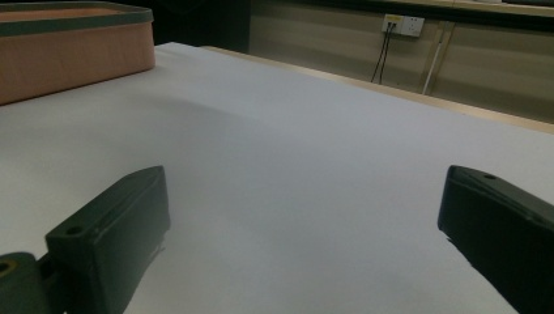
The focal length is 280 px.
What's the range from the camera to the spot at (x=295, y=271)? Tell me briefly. 0.171m from the camera.
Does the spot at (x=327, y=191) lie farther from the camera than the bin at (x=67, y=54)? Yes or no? no
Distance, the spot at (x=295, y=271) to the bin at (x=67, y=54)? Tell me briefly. Close to 0.399m.
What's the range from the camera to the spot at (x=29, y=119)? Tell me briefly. Roughly 0.310m.
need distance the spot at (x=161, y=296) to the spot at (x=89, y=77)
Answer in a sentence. That's roughly 0.371m.
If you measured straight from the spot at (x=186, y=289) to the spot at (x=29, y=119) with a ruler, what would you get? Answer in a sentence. I get 0.293m.
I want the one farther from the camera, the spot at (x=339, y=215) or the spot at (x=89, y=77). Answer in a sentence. That would be the spot at (x=89, y=77).
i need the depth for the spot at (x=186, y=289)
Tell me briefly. About 0.158m.
